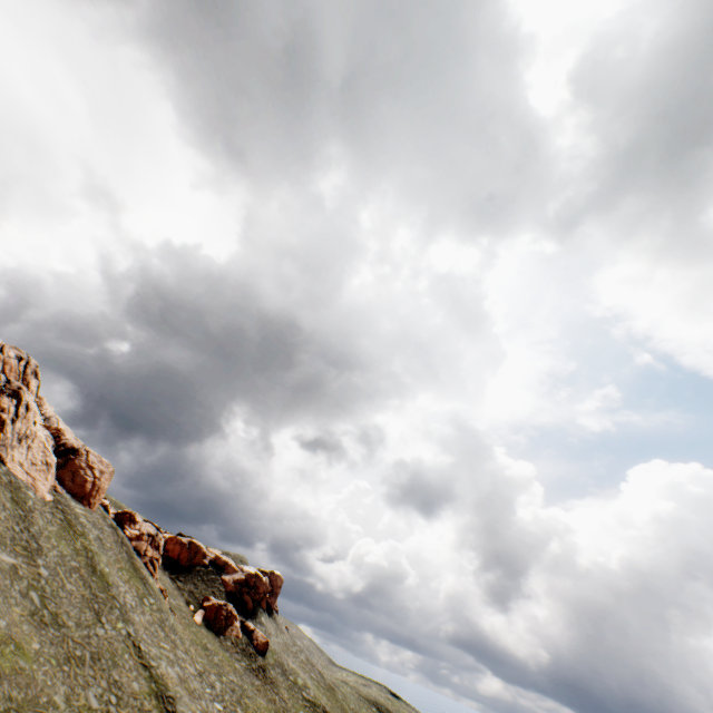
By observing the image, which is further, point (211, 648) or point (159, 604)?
point (211, 648)

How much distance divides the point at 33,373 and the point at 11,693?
55.1 m

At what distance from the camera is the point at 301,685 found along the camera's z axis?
193 feet

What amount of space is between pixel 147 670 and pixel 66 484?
24.8 meters

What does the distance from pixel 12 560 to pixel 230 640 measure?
39.5m

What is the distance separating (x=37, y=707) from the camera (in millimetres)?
20281

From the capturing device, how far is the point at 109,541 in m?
42.7

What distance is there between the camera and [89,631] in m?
28.8

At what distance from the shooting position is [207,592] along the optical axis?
60719 millimetres

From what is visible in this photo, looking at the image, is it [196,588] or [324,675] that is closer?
[196,588]

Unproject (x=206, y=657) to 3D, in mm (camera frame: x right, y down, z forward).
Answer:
(-19295, 38805, 45906)

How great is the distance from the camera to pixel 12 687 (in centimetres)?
1966

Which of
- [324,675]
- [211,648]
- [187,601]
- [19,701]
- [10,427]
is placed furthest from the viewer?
[324,675]

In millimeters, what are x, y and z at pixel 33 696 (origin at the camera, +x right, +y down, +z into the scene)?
(-18603, 19631, 20562)

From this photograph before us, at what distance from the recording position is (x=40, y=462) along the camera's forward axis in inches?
1581

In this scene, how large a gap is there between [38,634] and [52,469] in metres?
22.5

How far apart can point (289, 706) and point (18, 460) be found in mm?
48840

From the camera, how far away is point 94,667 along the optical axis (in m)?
26.6

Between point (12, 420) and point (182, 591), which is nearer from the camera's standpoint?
point (12, 420)

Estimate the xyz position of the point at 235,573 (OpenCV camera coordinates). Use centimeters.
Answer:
(-2295, 4114, 6769)

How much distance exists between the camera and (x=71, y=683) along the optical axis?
2381cm

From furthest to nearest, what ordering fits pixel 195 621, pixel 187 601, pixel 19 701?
pixel 187 601 → pixel 195 621 → pixel 19 701

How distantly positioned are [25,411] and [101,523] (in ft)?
53.9
